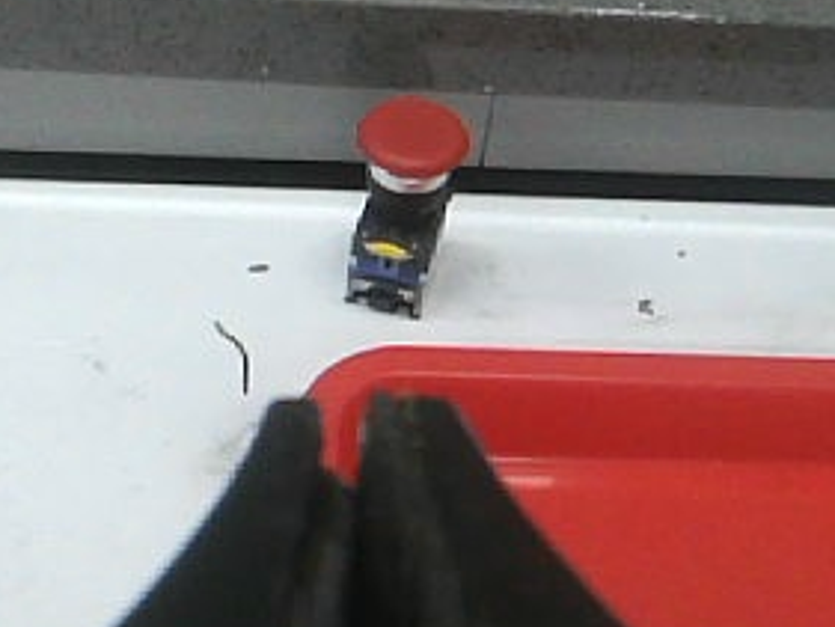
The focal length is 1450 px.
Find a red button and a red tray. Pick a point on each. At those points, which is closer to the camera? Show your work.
Red button: pixel (408, 203), depth ≈ 50.3 cm
Red tray: pixel (753, 595), depth ≈ 45.4 cm
Depths: 45.4 < 50.3
Closer to the camera: red tray
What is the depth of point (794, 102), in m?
0.563
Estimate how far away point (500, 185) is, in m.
0.599
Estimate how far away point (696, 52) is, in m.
0.544
